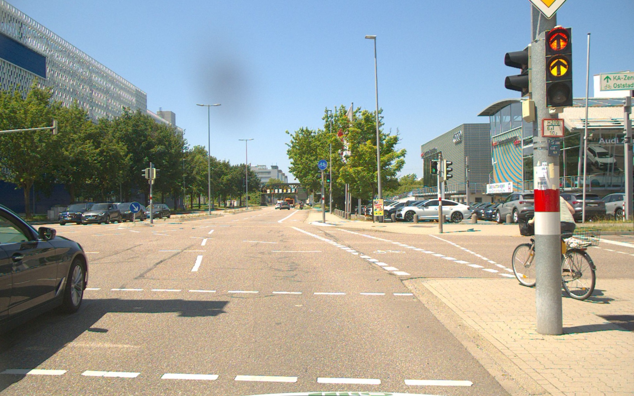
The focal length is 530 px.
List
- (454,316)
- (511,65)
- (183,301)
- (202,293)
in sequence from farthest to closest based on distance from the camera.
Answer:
(202,293) > (183,301) > (454,316) > (511,65)

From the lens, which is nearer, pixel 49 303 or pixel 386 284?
pixel 49 303

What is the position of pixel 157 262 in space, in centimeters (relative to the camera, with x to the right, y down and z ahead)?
(-374, 147, 1208)

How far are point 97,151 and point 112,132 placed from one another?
18822mm

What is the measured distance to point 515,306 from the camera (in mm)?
7344

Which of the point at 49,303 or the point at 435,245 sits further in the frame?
the point at 435,245

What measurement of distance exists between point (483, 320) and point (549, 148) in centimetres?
4650

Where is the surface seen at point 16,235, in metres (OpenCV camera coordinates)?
(-3.15, 0.40, 5.49)

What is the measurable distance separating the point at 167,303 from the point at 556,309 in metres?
5.37

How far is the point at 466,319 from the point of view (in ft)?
21.8

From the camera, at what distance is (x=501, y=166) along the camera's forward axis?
2389 inches

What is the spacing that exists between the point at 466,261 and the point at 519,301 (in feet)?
15.7

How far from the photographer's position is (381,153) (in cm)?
3457

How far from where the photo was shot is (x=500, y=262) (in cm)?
1239

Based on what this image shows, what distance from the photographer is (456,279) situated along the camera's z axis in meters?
9.92

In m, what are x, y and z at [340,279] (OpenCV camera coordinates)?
(0.34, 1.48, 9.82)

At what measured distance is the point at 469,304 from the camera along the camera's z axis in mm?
7607

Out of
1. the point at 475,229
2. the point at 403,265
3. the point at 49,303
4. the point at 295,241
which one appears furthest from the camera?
the point at 475,229

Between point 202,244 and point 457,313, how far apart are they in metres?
11.6

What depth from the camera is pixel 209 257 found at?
13.2 m

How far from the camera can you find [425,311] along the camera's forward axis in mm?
7156

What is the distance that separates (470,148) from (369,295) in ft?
232
